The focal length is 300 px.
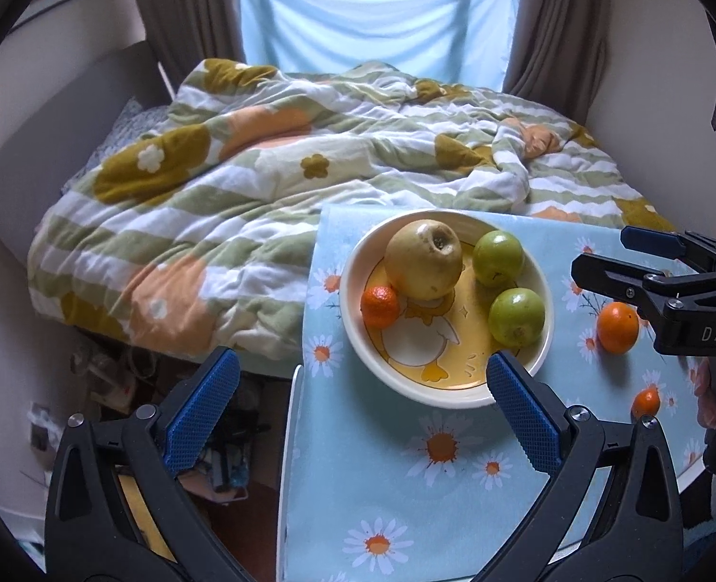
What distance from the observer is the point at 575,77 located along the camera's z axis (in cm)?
84.0

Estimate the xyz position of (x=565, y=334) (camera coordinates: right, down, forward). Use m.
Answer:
(0.221, 0.051, 0.257)

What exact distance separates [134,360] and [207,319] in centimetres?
54.2

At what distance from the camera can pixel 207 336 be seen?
504mm

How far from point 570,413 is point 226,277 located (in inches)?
21.56

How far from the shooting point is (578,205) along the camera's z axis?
1.907ft

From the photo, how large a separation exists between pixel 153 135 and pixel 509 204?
0.990 meters

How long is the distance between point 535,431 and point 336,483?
0.183 m

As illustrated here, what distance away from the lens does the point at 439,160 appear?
0.654 metres

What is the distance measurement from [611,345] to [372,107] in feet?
2.759

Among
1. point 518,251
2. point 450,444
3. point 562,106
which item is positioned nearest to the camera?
point 450,444

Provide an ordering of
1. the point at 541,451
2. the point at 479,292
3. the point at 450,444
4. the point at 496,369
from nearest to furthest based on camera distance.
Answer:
the point at 541,451
the point at 496,369
the point at 450,444
the point at 479,292

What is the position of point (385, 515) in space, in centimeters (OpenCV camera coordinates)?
(2.0, 18.0, 18.4)

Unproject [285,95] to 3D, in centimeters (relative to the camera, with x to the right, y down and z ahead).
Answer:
(-20.4, -52.8, 66.1)

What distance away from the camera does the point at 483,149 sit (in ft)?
2.316

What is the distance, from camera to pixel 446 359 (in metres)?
0.246

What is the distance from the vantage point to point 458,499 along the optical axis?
18.7 cm

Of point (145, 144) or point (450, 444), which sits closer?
point (450, 444)

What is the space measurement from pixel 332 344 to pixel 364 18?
142.6 centimetres

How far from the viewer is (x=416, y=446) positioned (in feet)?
0.704

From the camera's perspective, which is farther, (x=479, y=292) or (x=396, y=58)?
(x=396, y=58)

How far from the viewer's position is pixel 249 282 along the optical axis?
0.493m

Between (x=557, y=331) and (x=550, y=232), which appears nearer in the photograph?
(x=557, y=331)
